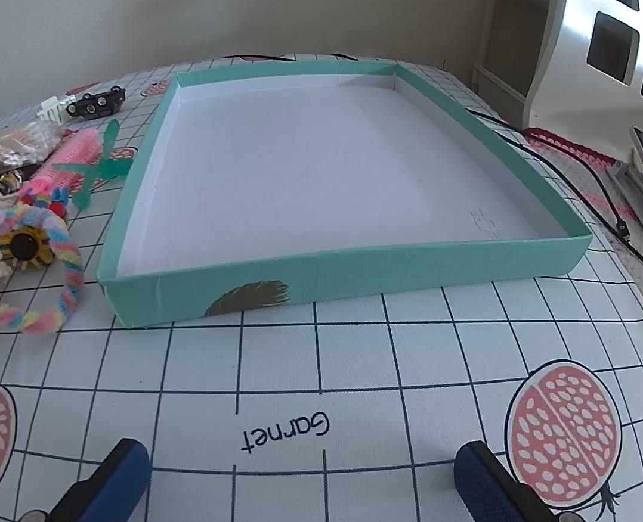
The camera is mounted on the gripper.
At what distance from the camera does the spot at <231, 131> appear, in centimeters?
26.9
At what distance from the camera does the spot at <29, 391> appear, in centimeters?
11.1
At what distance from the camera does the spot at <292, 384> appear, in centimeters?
12.4
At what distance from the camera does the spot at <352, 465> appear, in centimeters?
10.4
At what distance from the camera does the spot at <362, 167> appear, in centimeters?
23.0
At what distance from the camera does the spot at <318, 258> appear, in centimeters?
12.9
